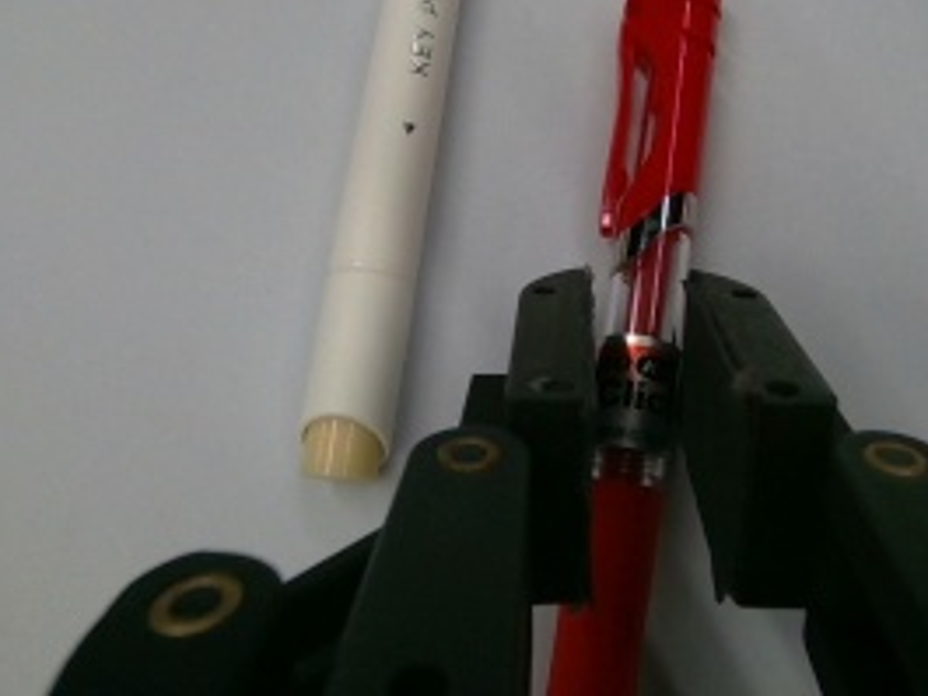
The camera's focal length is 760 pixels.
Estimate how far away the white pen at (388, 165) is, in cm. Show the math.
Real size: about 1.2 cm
Edges: (353, 160), (433, 173)
Apparent size = sqrt((433 - 353)^2 + (173 - 160)^2) = 81 px
Depth = focal length * real size / apparent size = 760 * 1.2 / 81 = 11.3 cm
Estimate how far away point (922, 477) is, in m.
0.06
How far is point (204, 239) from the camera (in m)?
0.12
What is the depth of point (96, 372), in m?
0.11
